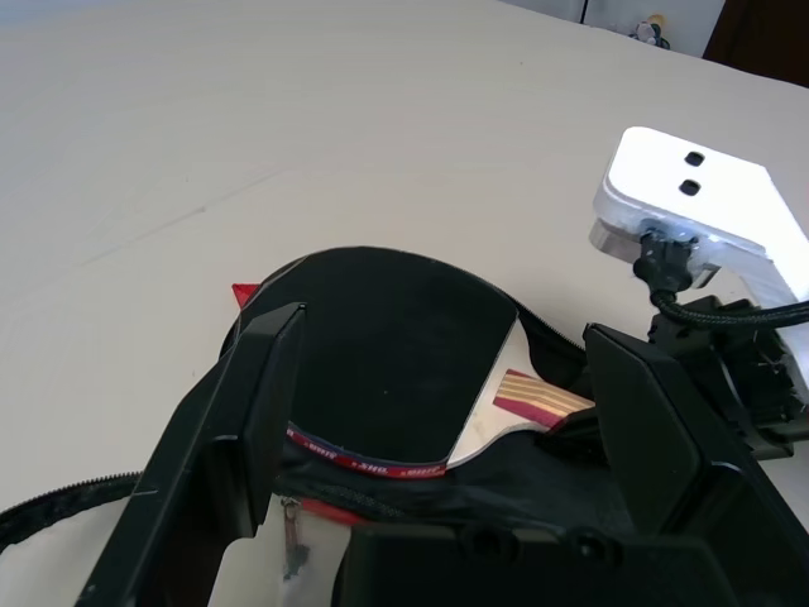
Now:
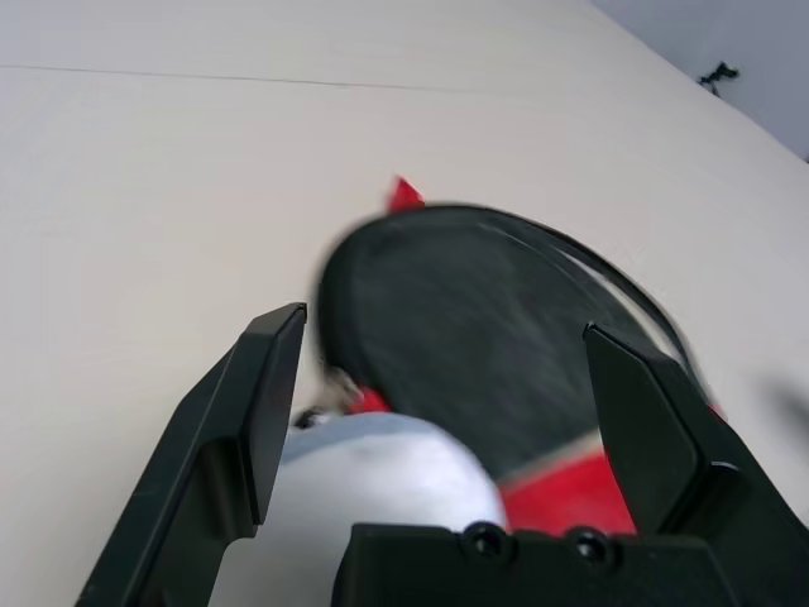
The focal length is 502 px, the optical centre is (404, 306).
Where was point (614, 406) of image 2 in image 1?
on the gripper
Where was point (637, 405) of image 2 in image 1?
on the gripper
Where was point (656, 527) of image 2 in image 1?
on the gripper
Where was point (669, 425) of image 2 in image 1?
on the gripper
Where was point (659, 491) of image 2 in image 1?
on the gripper
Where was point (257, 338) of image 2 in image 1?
on the gripper
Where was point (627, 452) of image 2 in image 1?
on the gripper
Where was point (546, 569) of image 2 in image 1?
on the gripper
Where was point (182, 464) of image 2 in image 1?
on the gripper
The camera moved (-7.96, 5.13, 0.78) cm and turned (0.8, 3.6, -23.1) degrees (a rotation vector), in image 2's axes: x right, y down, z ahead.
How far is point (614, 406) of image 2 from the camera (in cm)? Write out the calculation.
Same point in image 1: it moves with the camera, so can't triangulate
Estimated depth ≈ 10.9 cm
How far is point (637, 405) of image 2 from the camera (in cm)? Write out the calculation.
Same point in image 1: it moves with the camera, so can't triangulate
Estimated depth ≈ 10.0 cm
